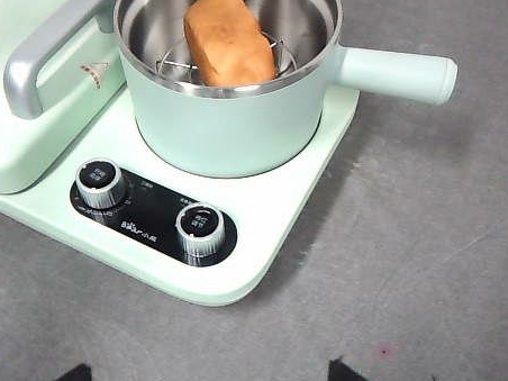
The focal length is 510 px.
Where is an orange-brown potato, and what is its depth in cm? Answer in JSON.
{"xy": [228, 41], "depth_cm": 34.6}
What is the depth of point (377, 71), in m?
0.353
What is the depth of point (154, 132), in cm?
37.5
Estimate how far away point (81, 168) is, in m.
0.371
